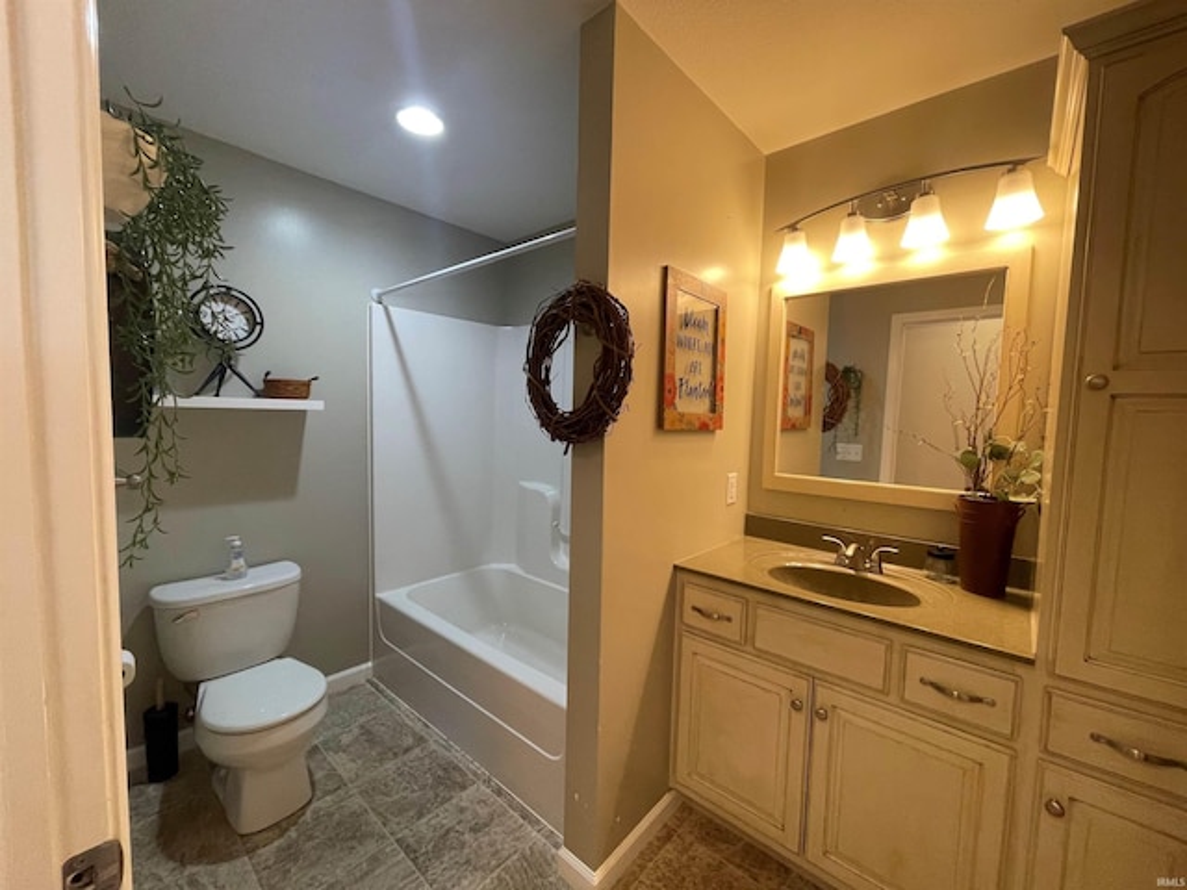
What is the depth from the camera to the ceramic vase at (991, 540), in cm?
145.6
